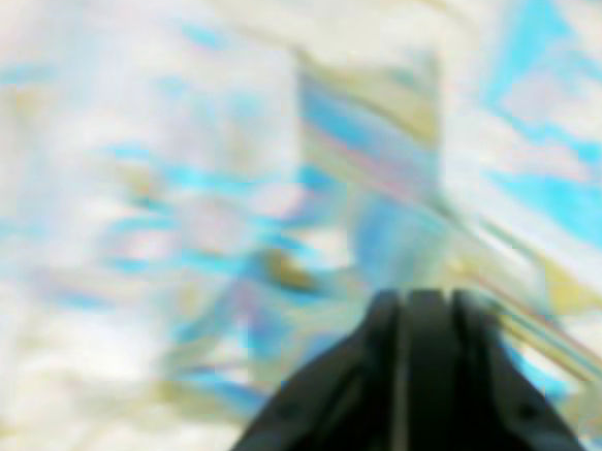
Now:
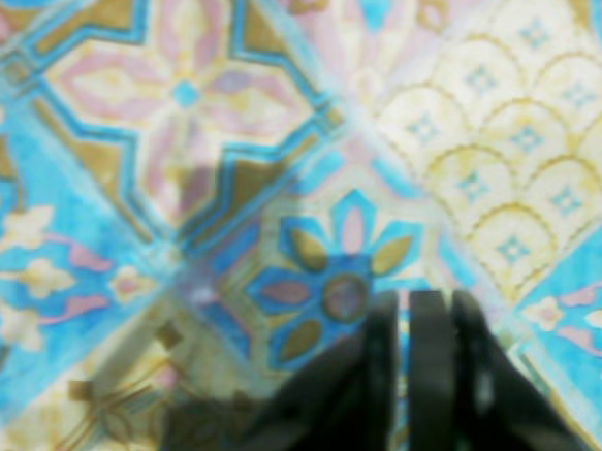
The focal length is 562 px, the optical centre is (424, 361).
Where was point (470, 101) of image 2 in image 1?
out of view
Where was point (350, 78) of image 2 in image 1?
out of view
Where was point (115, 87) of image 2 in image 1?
out of view
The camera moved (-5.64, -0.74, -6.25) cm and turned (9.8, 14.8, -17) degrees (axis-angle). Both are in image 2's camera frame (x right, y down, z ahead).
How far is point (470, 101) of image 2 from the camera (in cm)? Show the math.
In image 1: out of view, so can't triangulate
Depth ≈ 20.9 cm
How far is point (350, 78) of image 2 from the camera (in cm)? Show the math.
In image 1: out of view, so can't triangulate
Depth ≈ 20.2 cm
